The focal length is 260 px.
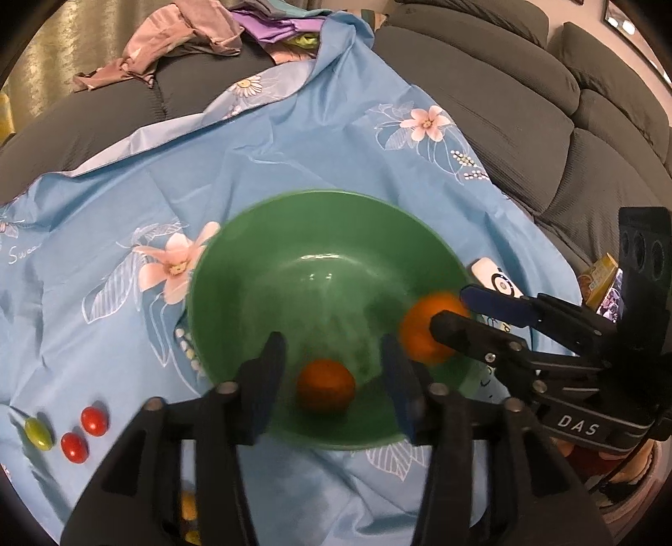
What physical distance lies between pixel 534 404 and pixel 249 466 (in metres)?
0.182

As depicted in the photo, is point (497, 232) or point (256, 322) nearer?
point (256, 322)

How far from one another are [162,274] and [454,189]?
45.8 centimetres

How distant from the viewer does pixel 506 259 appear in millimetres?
333

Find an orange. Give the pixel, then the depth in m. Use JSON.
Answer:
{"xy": [325, 384], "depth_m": 0.166}

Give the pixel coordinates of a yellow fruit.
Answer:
(190, 503)

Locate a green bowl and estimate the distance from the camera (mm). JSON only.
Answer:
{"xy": [294, 234], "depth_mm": 239}

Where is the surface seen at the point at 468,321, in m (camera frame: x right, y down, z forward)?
(0.067, 0.024, 0.117)

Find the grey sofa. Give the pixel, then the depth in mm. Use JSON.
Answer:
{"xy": [525, 105], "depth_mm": 456}

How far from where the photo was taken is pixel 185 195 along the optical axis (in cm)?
29.8

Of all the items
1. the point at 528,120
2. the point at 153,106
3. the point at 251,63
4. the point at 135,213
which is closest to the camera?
the point at 135,213

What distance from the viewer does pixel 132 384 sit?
0.163 metres

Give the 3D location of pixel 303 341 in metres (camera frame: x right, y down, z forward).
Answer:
(-0.028, 0.058, 0.216)

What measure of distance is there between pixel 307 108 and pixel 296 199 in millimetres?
392

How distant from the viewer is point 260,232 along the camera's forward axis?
21.4 centimetres

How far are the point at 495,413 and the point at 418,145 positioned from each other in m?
0.550

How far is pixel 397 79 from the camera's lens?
49.8 cm

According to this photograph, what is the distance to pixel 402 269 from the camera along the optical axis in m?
0.251

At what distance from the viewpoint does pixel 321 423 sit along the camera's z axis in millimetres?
157

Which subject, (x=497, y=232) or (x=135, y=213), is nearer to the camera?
(x=135, y=213)

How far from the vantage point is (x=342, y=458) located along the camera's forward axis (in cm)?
16.2
